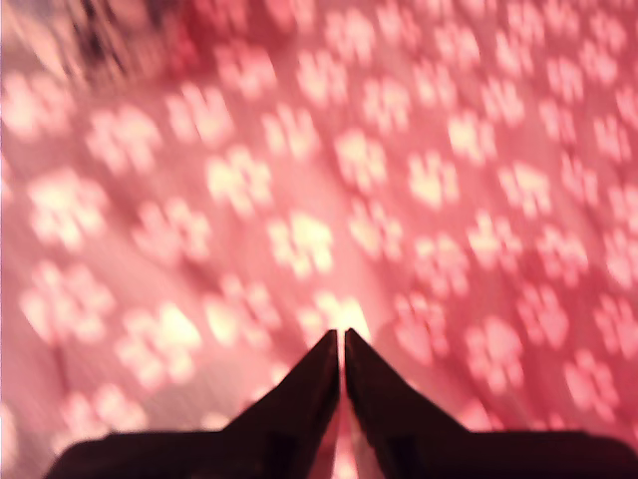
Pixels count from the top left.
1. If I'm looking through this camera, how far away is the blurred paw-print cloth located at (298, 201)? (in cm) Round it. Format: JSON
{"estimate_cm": 24}
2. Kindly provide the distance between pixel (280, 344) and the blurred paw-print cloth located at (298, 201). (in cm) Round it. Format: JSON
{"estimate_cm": 8}
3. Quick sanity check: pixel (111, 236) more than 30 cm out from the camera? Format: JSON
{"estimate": false}
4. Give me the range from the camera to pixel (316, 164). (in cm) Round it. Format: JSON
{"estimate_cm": 25}
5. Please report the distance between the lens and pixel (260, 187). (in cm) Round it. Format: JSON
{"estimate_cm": 24}
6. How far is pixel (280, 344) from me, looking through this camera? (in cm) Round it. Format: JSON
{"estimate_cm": 21}
